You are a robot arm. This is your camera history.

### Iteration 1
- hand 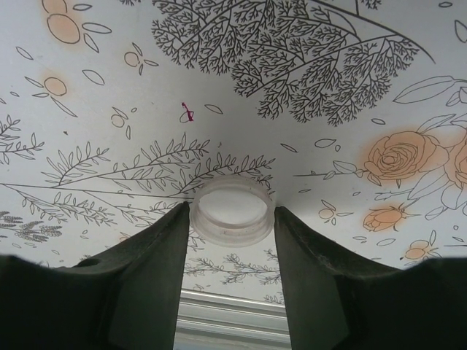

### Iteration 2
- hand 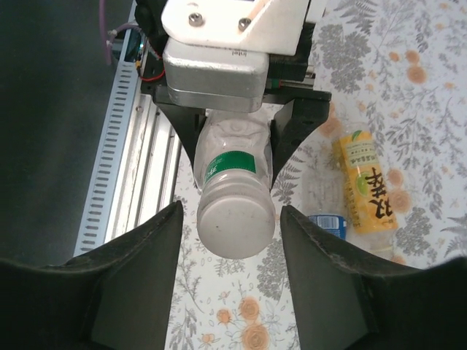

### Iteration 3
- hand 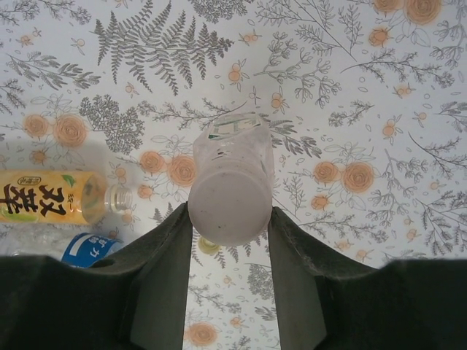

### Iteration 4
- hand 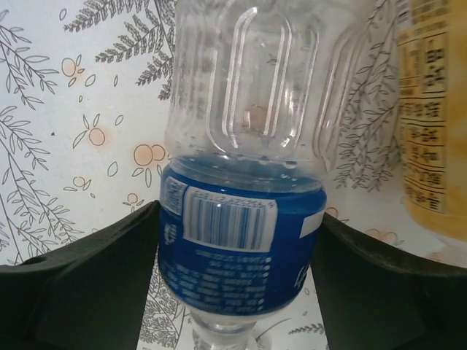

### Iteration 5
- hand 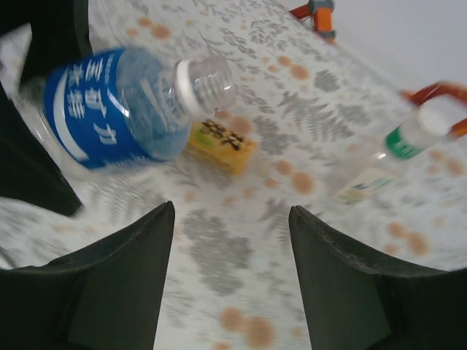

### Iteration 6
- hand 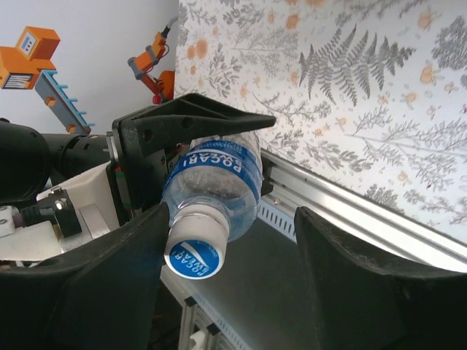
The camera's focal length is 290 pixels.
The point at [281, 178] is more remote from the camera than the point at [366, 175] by 11.6 centimetres.
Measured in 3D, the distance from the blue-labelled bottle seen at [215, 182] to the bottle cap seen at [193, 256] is 4.6 centimetres.
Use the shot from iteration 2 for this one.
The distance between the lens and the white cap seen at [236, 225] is 14.4 centimetres.
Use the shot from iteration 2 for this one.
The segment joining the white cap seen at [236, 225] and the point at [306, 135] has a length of 9.0 centimetres.
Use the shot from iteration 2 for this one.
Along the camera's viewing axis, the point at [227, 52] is 11.2 centimetres out.
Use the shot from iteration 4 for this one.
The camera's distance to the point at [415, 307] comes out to 5.7 centimetres.
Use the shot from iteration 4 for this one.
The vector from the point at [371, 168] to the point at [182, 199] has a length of 10.4 centimetres.
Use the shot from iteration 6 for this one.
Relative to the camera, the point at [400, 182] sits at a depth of 35.8 centimetres.
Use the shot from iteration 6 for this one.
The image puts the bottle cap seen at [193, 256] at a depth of 13.6 centimetres.
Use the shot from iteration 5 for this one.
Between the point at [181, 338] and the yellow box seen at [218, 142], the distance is 26.6 centimetres.
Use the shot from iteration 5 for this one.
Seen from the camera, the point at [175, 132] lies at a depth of 14.9 centimetres.
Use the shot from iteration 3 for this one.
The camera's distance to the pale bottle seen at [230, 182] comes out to 13.8 centimetres.
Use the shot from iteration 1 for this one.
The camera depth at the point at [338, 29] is 9.6 centimetres.
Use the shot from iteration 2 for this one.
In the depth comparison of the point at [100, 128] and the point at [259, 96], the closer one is the point at [259, 96].
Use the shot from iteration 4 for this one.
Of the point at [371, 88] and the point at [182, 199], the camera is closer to the point at [182, 199].
